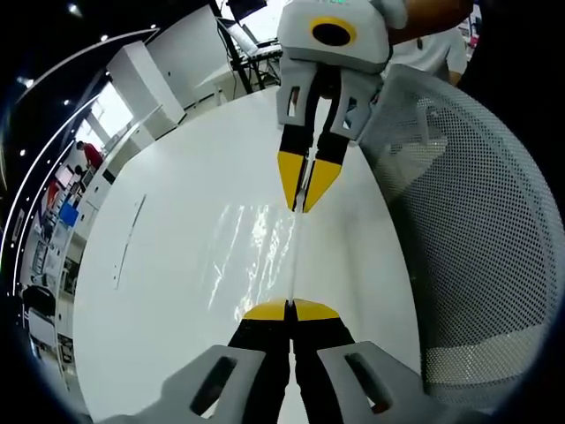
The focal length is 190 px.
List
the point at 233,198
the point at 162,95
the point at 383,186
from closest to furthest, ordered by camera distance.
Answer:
the point at 383,186 < the point at 233,198 < the point at 162,95

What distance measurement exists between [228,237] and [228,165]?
18.1cm

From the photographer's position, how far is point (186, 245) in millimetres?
296

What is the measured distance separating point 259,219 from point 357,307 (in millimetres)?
184

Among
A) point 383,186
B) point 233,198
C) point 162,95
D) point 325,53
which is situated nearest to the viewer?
point 325,53

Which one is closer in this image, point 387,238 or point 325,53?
point 325,53

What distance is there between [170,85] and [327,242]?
5.349m

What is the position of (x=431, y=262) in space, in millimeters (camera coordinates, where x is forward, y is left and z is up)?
(180, -183, -64)

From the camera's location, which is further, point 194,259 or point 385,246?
point 194,259

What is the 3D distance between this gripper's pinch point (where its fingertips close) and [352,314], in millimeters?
107

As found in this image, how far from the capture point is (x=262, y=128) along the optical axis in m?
0.435

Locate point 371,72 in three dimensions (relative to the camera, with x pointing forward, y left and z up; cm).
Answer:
(11.0, -6.8, 11.4)

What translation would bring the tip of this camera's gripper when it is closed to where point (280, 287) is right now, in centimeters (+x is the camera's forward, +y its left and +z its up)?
(9.0, 0.7, -4.1)

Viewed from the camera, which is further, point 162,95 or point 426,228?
point 162,95

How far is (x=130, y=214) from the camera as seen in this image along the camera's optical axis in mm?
443

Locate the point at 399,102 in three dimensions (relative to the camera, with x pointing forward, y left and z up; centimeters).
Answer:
(20.2, -16.2, 15.9)

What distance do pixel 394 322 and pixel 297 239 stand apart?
0.161 metres

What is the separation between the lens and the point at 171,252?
0.297 m

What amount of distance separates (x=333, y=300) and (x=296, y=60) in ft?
0.789

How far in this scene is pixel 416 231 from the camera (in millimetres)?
211

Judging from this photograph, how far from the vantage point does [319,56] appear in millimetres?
108

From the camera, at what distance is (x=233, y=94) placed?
1946 mm

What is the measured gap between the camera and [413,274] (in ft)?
0.683

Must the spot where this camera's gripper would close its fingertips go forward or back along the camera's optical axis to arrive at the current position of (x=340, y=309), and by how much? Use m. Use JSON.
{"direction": "forward", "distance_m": 0.056}

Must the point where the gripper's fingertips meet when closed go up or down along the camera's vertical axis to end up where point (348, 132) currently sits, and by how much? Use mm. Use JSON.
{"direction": "up", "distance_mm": 117}

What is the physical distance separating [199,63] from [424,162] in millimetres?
4981

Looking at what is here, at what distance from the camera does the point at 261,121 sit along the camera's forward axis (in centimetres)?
46.2
